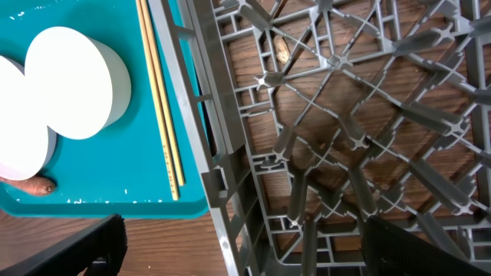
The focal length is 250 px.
The gap between the jaw tips and the teal tray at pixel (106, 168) is about 316 millimeters.
The axial distance from the jaws to the carrot is 224 millimeters.
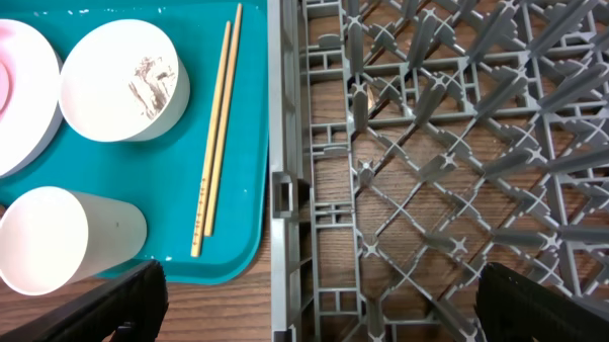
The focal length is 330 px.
The gap between the jaw tips and the bowl at pixel (113, 85) is about 339 millimeters.
The axial distance from the jaws to the round pale pinkish-white plate at pixel (30, 112) is 273 millimeters.
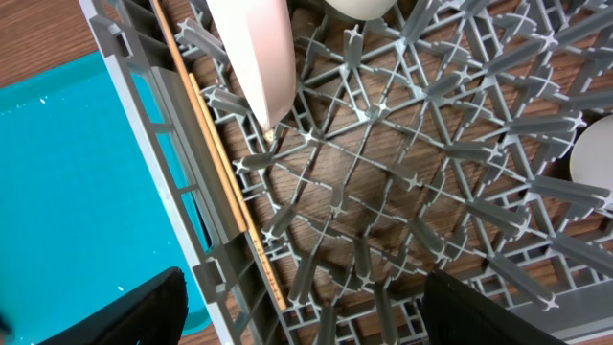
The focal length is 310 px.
The gap between the jaw tips and the teal tray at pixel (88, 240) is about 351 millimeters.
